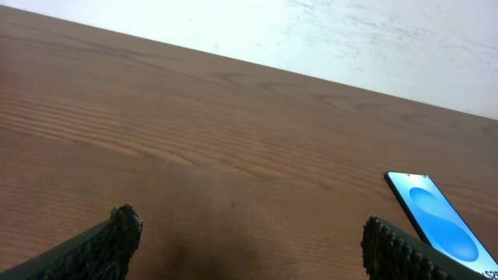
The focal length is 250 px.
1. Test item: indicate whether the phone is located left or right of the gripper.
Right.
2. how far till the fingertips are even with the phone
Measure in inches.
5.9 inches.
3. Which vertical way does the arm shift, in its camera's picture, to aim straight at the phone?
Down.
